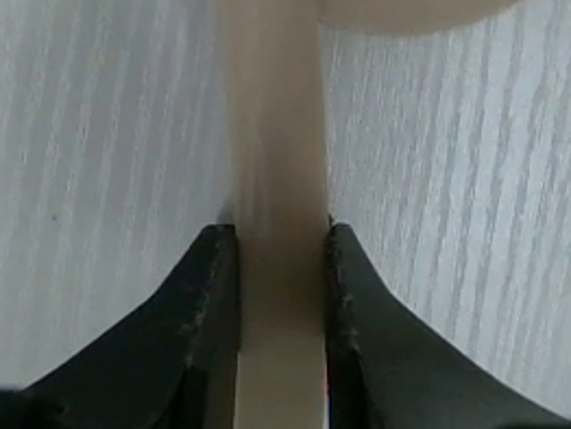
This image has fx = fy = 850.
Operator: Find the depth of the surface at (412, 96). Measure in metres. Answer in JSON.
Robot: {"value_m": 0.146}
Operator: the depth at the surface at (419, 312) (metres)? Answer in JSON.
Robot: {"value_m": 0.159}
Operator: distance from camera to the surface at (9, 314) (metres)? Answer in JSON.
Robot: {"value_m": 0.149}
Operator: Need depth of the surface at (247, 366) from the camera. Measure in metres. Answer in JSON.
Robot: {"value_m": 0.149}
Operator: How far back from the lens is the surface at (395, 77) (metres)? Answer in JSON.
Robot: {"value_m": 0.145}
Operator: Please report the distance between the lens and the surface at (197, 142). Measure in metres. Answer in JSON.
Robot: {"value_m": 0.142}
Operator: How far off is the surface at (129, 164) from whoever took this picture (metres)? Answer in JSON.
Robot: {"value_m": 0.143}
